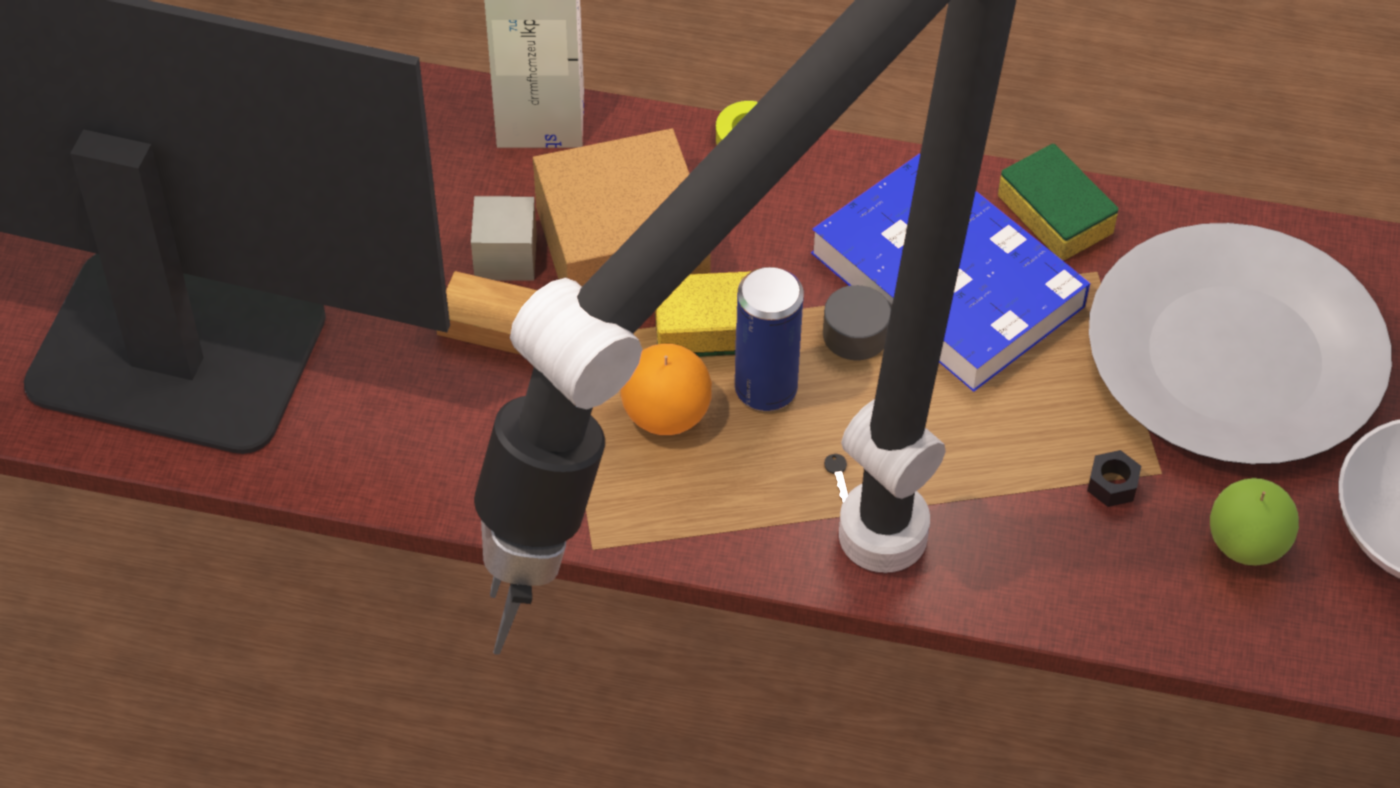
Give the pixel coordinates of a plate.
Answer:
(1240, 343)

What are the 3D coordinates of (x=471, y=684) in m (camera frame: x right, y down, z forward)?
(-0.245, 0.312, 2.805)

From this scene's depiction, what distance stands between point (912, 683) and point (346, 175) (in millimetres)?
1102

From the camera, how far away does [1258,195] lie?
3.21 metres

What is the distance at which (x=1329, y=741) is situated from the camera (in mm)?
2772

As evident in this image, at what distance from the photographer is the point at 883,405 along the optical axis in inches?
76.44

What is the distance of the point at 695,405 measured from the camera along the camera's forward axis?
6.961 feet

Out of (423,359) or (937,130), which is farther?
(423,359)

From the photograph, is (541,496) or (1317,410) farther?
(1317,410)

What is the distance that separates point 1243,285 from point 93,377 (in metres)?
0.98

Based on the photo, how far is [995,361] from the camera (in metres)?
2.19

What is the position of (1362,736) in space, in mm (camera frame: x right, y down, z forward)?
(703, 364, 2776)

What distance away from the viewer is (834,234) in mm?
2247

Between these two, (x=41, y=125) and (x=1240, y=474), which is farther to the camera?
(x=1240, y=474)

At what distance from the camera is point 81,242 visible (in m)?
2.11

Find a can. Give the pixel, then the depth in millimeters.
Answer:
(768, 338), 2091 millimeters

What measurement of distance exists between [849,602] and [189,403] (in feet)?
1.88

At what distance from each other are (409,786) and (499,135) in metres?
0.77

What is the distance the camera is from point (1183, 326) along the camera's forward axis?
2.23 meters
